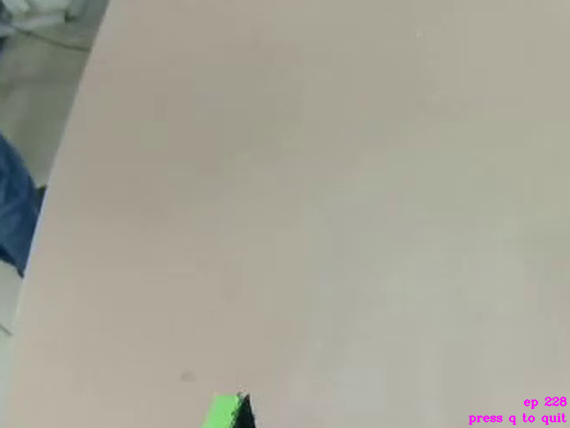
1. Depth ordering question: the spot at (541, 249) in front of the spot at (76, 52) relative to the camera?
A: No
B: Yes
B
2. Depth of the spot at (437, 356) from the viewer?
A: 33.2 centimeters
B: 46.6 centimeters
B
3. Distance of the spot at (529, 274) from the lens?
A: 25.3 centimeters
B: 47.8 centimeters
B
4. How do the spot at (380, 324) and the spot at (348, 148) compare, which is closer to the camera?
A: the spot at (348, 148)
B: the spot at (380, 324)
B
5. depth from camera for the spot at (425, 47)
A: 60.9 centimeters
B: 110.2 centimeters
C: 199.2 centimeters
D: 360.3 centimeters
A
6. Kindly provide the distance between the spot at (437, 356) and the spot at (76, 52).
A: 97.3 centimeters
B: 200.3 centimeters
B
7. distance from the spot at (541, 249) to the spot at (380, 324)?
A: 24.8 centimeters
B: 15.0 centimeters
B
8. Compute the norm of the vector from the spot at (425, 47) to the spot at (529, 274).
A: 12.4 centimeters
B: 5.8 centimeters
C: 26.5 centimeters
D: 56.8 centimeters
C
